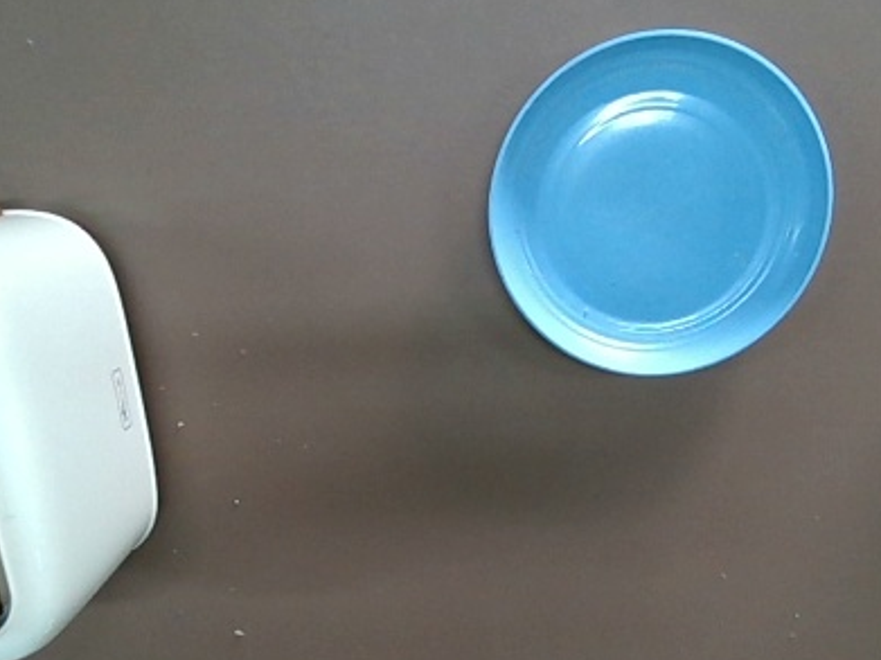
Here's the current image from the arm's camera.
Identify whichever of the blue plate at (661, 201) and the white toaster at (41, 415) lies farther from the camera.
The blue plate
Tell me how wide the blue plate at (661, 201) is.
About 199 millimetres
